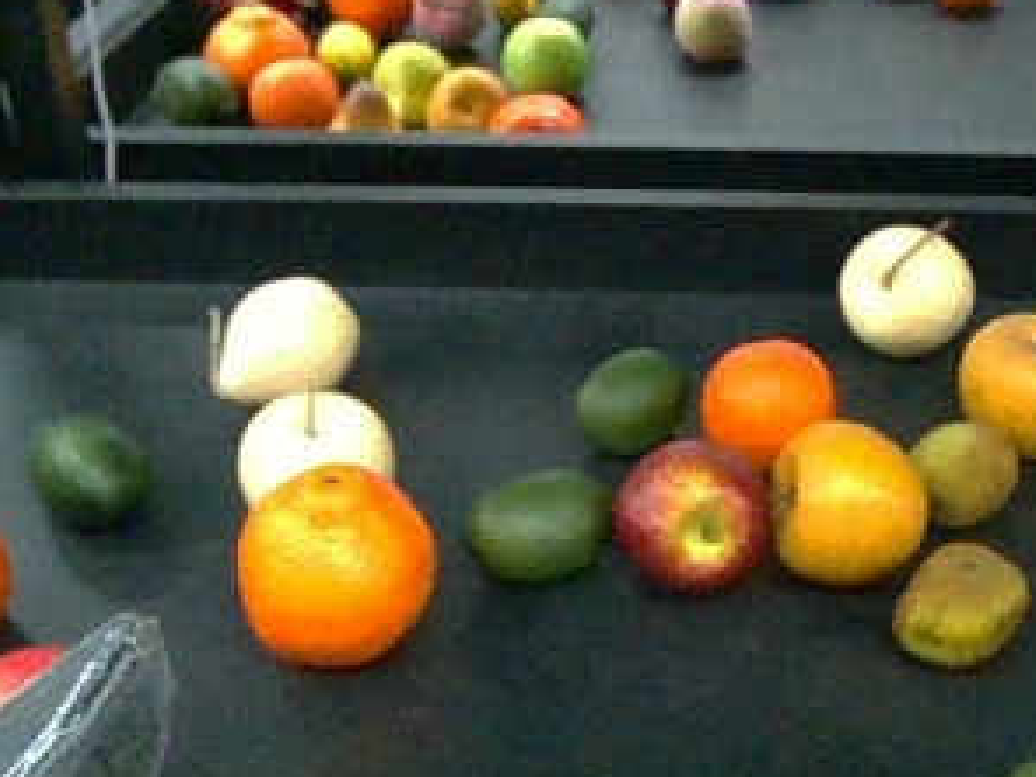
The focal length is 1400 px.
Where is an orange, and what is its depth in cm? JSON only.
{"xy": [334, 551], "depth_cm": 66.5}
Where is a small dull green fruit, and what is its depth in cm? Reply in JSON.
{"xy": [964, 603], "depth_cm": 68.8}
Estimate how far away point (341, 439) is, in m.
0.76
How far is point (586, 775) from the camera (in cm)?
64.0
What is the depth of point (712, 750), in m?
0.65
